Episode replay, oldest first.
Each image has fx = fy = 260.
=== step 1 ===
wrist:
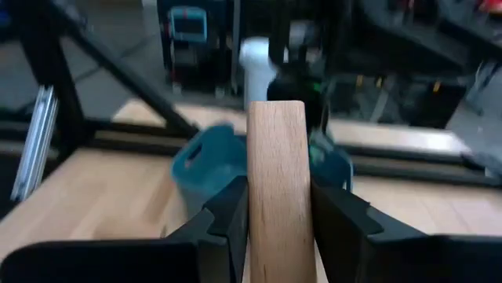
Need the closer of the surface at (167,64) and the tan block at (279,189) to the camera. the tan block at (279,189)
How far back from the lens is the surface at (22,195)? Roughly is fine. approx. 329 mm
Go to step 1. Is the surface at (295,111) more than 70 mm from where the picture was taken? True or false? true
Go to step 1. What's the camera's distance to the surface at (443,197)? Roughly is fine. approx. 403 mm
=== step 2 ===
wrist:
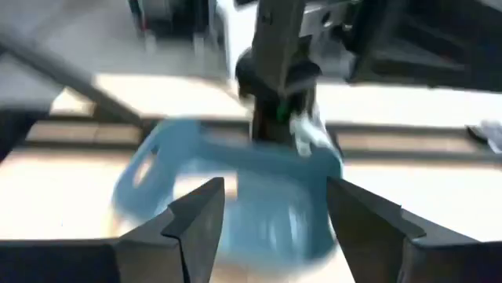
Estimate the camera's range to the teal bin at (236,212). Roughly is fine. approx. 289 mm
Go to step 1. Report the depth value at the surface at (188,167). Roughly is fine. approx. 321 mm
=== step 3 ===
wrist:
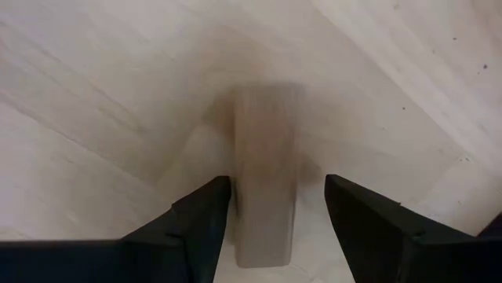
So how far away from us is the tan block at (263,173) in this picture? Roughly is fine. approx. 103 mm
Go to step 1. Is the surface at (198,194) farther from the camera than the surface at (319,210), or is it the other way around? the surface at (198,194)
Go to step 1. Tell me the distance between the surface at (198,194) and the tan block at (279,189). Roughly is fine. approx. 190 mm
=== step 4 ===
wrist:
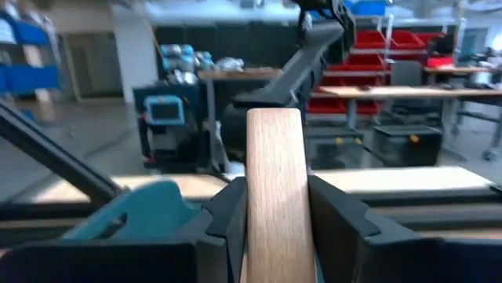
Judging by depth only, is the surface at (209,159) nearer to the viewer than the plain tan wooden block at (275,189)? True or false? false
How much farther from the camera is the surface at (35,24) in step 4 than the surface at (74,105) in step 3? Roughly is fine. 3175 mm
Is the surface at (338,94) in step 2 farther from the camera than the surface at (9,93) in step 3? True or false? true
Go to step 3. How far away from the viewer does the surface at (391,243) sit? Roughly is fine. approx. 63 mm
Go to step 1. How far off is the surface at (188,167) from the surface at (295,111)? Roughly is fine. approx. 242 mm
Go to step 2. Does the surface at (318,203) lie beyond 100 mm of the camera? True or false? true
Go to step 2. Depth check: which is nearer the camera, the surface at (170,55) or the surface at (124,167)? the surface at (124,167)
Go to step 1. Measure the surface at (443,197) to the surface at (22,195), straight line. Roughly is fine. approx. 616 mm
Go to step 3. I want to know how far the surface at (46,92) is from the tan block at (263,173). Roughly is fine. approx. 85 mm
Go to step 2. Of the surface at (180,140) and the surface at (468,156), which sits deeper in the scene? the surface at (468,156)
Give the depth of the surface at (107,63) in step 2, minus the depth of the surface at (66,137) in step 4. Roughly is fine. -1471 mm
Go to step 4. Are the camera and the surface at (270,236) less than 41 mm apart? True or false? false
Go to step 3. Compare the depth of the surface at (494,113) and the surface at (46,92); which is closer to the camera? the surface at (46,92)
